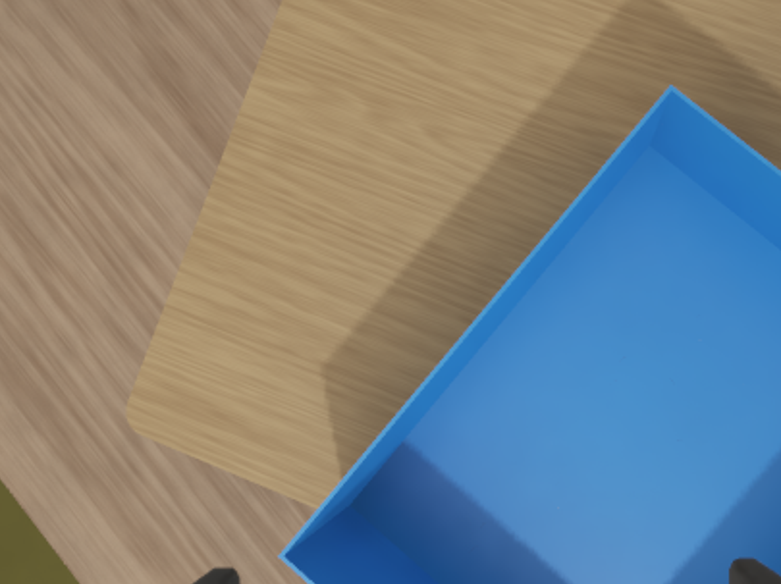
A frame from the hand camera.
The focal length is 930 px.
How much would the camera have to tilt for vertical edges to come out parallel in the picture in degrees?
approx. 78 degrees
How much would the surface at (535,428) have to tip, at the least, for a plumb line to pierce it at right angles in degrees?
approx. 0 degrees
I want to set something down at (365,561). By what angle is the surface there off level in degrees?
approx. 90 degrees
